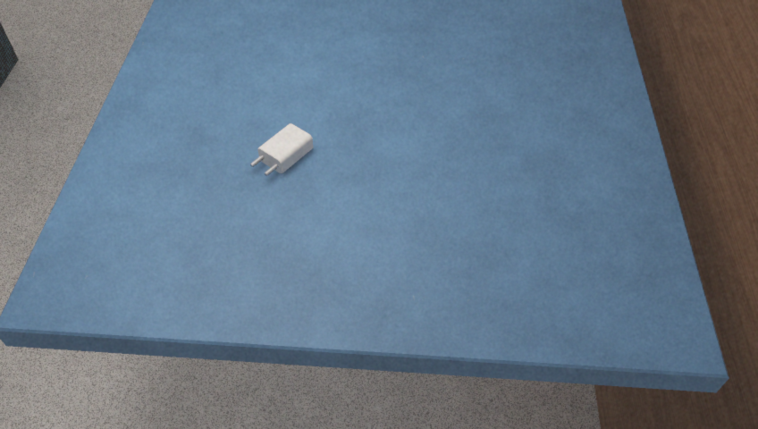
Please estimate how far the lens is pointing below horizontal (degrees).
50°
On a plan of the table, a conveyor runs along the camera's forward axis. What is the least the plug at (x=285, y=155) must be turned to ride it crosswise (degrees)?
52°
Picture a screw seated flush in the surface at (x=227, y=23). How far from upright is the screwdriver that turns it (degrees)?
0°
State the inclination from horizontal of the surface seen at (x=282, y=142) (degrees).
0°
